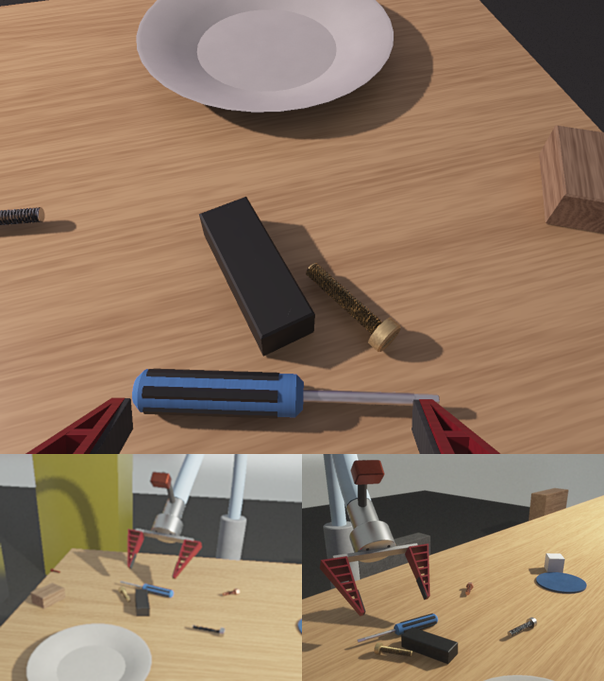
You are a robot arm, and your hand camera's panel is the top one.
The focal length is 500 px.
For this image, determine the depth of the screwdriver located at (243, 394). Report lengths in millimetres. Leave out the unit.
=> 192
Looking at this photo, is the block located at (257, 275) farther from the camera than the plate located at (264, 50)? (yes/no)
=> No.
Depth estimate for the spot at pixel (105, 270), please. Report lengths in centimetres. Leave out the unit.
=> 24.6
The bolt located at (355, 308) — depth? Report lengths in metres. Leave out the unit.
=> 0.223
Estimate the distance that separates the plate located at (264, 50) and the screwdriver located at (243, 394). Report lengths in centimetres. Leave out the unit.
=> 24.7
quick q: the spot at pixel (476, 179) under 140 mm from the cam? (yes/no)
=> No.
